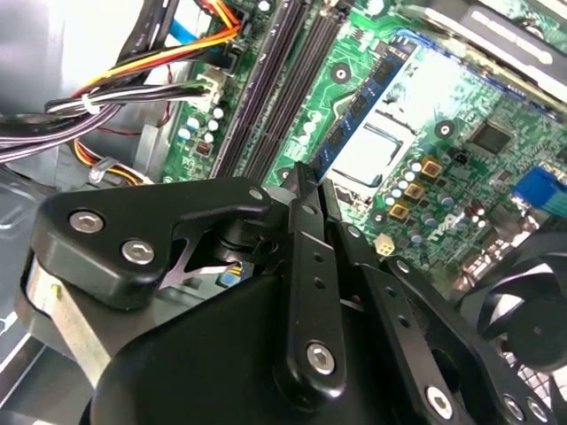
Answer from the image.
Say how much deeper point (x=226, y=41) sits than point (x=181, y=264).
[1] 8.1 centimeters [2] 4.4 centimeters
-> [1]
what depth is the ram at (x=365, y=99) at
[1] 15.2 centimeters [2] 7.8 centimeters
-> [1]
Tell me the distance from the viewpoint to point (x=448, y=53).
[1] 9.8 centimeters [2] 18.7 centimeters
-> [2]
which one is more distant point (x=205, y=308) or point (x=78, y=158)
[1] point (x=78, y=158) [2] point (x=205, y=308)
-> [1]
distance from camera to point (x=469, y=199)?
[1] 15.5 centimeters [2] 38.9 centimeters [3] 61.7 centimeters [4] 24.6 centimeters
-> [4]
